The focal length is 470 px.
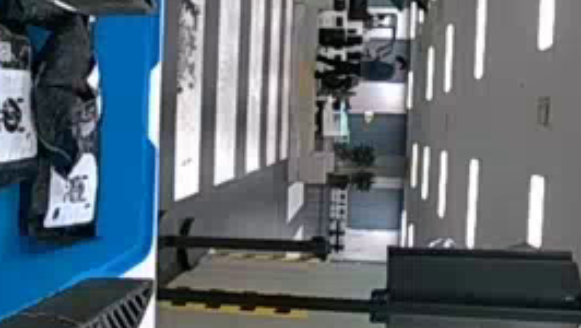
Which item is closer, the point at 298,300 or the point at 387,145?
the point at 298,300

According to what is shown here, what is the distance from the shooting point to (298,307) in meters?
1.796

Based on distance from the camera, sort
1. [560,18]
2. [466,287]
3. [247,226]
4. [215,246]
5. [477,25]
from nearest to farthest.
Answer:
[466,287], [215,246], [560,18], [247,226], [477,25]

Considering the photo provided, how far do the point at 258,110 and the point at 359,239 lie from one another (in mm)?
6786

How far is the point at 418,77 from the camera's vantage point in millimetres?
9922

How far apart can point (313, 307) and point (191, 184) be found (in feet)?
4.998

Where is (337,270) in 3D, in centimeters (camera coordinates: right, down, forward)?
(31.8, 70.2, 314.8)

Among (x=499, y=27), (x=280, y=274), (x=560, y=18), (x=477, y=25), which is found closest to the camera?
(x=280, y=274)

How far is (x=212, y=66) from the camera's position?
333.9cm

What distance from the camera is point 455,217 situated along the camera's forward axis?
7332 millimetres

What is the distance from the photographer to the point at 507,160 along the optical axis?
515.4cm

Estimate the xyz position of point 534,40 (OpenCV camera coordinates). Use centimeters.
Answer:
(244.5, -123.9, 451.3)

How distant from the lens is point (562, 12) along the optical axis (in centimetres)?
387.7

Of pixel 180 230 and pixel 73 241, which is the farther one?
pixel 180 230

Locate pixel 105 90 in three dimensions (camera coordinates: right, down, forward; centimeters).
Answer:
(-18.6, -7.5, 49.2)

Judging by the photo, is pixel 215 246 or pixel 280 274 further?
pixel 280 274

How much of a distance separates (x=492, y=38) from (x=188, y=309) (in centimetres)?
515.9

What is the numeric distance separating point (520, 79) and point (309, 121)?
371.0 cm

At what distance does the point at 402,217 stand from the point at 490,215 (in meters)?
5.348

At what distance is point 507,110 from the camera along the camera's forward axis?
17.185 ft

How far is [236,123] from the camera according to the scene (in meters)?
4.017

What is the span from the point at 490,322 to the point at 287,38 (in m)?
5.143

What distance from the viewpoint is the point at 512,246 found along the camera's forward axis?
190.34 inches
